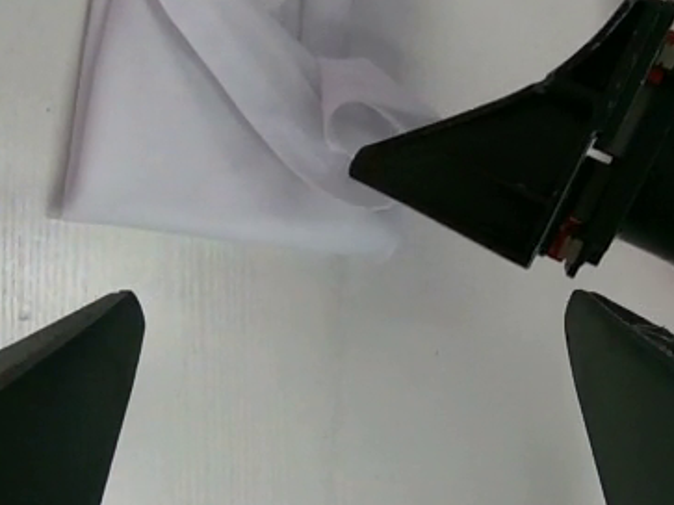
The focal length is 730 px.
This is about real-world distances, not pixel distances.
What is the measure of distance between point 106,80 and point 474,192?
15.8 cm

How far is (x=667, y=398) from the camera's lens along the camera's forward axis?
101mm

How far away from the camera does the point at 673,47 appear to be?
0.249 metres

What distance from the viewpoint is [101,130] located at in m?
0.303

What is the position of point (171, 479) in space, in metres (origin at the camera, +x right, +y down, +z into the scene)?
(-0.076, 0.104, 0.340)

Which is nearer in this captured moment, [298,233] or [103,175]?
[103,175]

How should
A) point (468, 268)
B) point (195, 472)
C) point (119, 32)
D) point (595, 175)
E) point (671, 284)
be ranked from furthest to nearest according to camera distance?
1. point (671, 284)
2. point (468, 268)
3. point (195, 472)
4. point (119, 32)
5. point (595, 175)

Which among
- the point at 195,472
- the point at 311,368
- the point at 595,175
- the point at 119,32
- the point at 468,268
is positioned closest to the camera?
the point at 595,175

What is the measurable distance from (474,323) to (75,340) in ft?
1.288

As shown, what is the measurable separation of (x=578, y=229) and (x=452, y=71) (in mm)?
222

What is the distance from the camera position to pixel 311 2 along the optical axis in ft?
1.233

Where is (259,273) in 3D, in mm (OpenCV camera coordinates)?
(-39, 10, 368)

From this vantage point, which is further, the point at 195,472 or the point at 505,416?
the point at 505,416

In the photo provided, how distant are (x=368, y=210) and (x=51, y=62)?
17.9 centimetres

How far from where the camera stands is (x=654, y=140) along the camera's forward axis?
0.252 metres

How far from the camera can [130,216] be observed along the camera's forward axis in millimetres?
316

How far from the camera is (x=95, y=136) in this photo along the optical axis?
300 millimetres

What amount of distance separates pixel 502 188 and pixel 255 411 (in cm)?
17.7

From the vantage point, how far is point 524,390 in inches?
20.78

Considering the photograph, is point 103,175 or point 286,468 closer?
point 103,175

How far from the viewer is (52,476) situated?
0.365 feet

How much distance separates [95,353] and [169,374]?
0.216m

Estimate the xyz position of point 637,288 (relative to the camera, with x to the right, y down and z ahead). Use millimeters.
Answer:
(271, 32, 649)
